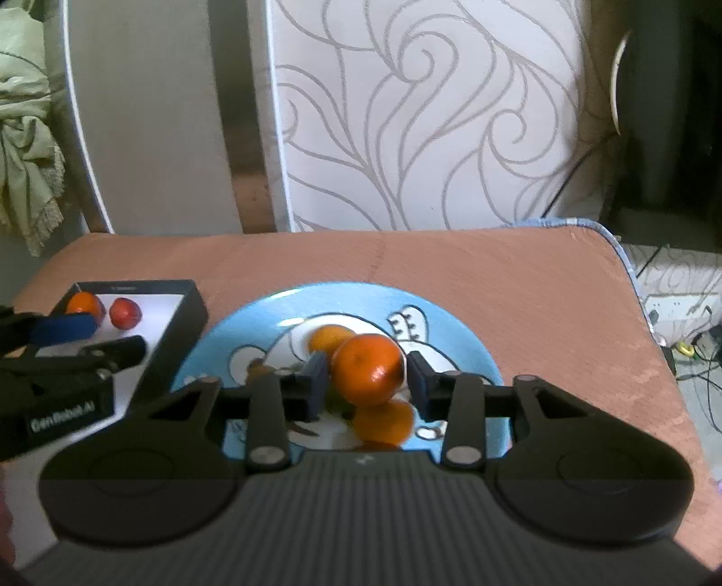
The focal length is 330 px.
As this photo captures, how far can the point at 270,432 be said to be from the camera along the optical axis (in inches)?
2.52

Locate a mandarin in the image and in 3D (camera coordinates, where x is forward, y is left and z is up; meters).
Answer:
[368, 367], at (0.130, -0.001, -0.036)

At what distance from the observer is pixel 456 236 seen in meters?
0.382

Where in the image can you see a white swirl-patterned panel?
(428,125)

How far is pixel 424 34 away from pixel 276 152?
0.835ft

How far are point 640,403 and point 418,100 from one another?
417 mm

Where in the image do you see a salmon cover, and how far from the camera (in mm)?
(517, 280), 313 mm

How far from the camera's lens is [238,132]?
14.39 inches

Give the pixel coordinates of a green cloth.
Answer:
(22, 135)

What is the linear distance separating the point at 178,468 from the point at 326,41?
1.472 ft

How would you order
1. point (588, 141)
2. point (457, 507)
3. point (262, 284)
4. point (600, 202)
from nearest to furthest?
point (457, 507)
point (262, 284)
point (588, 141)
point (600, 202)

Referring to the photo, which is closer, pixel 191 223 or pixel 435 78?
pixel 435 78

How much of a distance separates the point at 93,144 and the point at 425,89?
0.516 meters

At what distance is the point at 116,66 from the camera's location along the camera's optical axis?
302 mm

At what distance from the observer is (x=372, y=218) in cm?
50.3

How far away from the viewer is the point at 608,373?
212mm

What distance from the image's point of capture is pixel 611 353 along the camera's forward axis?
0.229 metres

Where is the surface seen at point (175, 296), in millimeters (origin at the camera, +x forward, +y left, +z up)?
(257, 165, -17)

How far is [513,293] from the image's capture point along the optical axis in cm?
29.9

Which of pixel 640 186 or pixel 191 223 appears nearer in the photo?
pixel 640 186

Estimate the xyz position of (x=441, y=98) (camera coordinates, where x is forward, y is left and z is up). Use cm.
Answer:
(38.6, -9.8, 23.4)

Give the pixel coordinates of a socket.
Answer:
[677,311]

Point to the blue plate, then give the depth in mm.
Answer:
[450, 321], 227 mm
